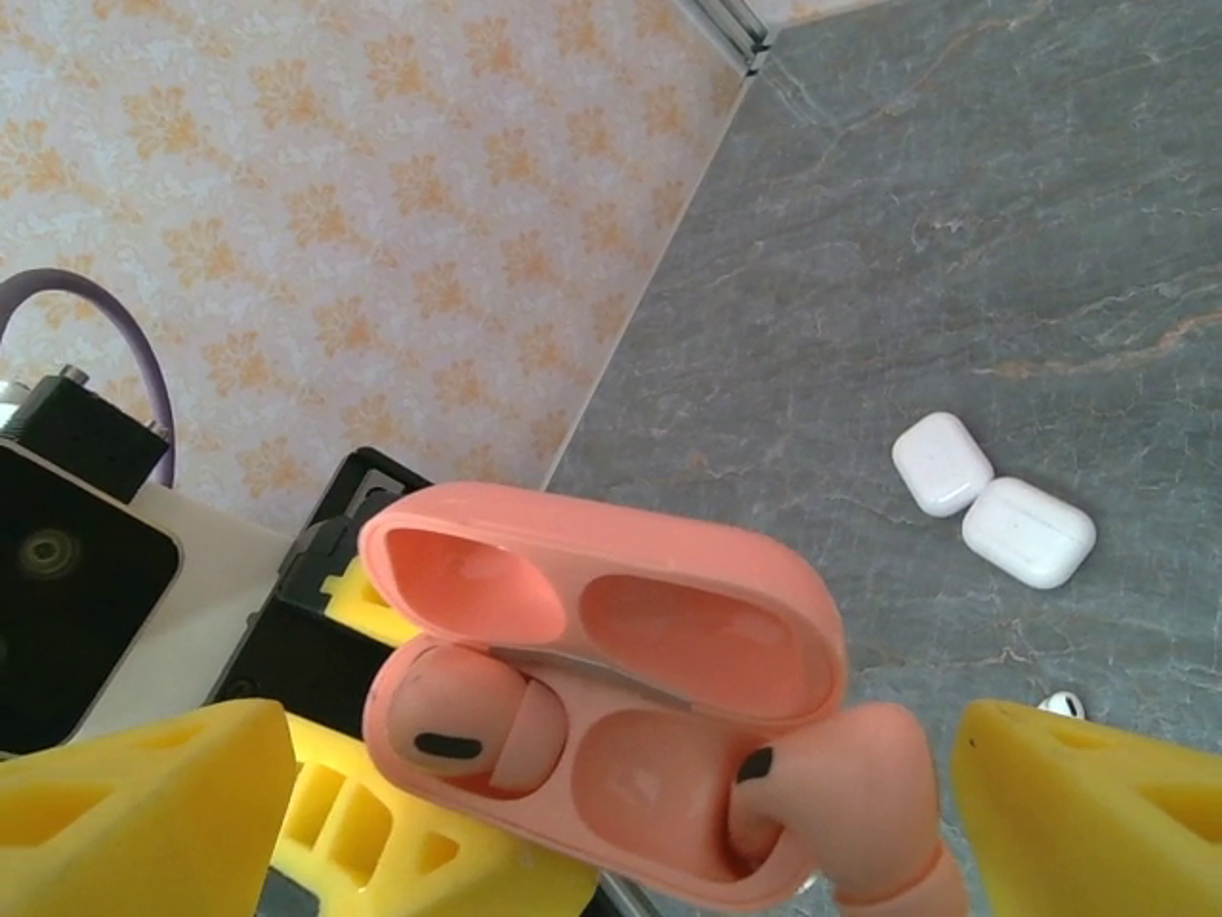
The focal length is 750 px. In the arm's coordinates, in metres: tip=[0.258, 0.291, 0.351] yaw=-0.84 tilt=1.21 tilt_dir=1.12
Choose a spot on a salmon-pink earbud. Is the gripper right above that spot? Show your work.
Salmon-pink earbud: pixel (468, 717)
Going straight down, the gripper lands at: (621, 733)
Gap right in the image ≈ -0.003 m
Gap up in the image ≈ -0.001 m
Image right, in the arm's axes = (cos(yaw), sin(yaw)) = (cos(-0.84), sin(-0.84)) = (0.667, -0.745)
Image up, in the arm's axes = (-sin(yaw), cos(yaw)) = (0.745, 0.667)
Move = gap right · image right + gap up · image up = -0.003 · (0.667, -0.745) + (-0.001) · (0.745, 0.667) = (-0.003, 0.002) m
Target = tip + move = (0.258, 0.291) + (-0.003, 0.002) = (0.255, 0.293) m
Length of the move = √((-0.003)² + 0.002²) = 0.004 m
Lined up (within 0.02 m)? 0.004 < 0.02, so yes
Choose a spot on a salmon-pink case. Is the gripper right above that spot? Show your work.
Salmon-pink case: pixel (684, 639)
Going straight down, the gripper lands at: (621, 733)
Gap right in the image ≈ 0.020 m
Gap up in the image ≈ 0.005 m
Image right, in the arm's axes = (cos(yaw), sin(yaw)) = (cos(-0.84), sin(-0.84)) = (0.667, -0.745)
Image up, in the arm's axes = (-sin(yaw), cos(yaw)) = (0.745, 0.667)
Move = gap right · image right + gap up · image up = 0.020 · (0.667, -0.745) + 0.005 · (0.745, 0.667) = (0.017, -0.012) m
Target = tip + move = (0.258, 0.291) + (0.017, -0.012) = (0.275, 0.279) m
Length of the move = √(0.017² + (-0.012)²) = 0.021 m
Lined up (within 0.02 m)? 0.021 ≥ 0.02, so no
